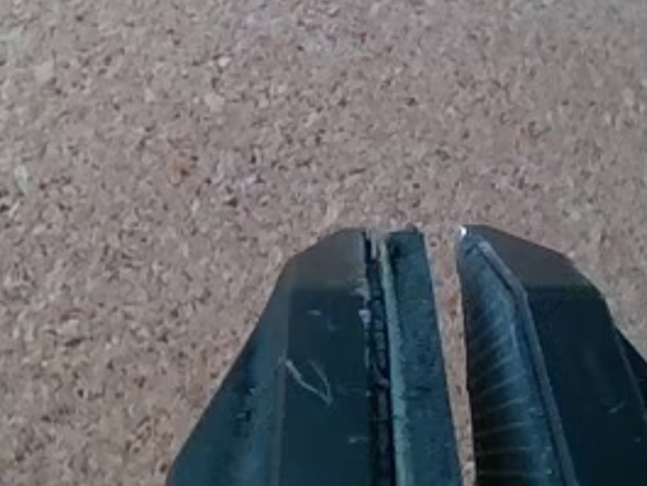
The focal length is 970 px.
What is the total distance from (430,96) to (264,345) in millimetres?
128

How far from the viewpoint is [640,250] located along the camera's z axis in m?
0.18

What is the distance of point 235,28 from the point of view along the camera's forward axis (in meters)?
0.20

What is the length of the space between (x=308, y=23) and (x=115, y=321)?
3.14 inches

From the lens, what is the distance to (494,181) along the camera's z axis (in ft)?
0.62

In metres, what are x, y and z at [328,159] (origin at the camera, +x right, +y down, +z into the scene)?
(0.001, -0.016, 0.184)

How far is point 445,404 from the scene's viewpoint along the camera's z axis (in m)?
0.07

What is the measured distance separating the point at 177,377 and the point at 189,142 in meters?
0.05

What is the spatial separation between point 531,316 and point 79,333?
0.10 metres

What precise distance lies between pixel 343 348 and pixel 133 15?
5.50 inches

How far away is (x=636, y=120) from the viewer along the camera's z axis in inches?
7.97

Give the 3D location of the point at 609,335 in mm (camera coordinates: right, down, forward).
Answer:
(22, 7, 76)

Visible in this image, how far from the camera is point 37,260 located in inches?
6.43

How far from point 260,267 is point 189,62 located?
0.162ft

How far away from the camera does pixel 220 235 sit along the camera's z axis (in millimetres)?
171

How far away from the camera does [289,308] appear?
7.8 cm

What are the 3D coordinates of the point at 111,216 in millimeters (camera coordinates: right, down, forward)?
(-37, -5, 170)

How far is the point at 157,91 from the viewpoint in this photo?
187 millimetres
